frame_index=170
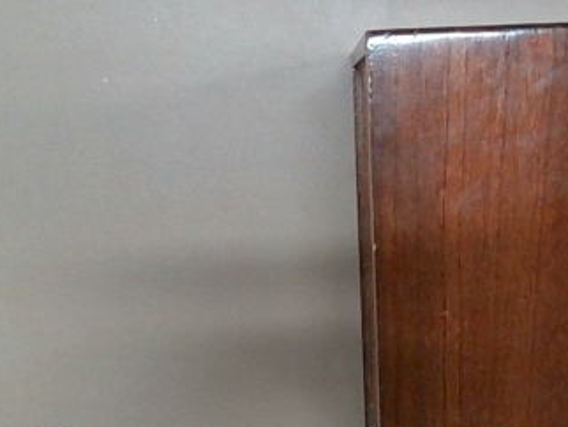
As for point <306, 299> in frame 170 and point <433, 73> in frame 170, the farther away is point <306, 299> in frame 170.
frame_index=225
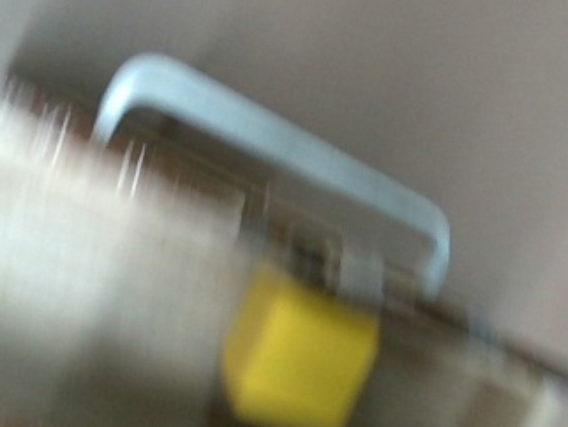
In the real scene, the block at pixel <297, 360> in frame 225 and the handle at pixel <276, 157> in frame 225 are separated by 0.175 metres, point to point.
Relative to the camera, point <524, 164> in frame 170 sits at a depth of 0.353 metres.
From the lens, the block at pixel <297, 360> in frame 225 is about 0.297 metres away.
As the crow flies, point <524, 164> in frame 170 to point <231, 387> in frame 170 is 0.350 metres.
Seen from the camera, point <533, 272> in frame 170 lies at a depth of 0.362 metres.
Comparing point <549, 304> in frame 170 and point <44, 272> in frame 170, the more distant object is point <44, 272> in frame 170.
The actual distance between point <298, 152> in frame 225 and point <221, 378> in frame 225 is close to 0.162 metres.
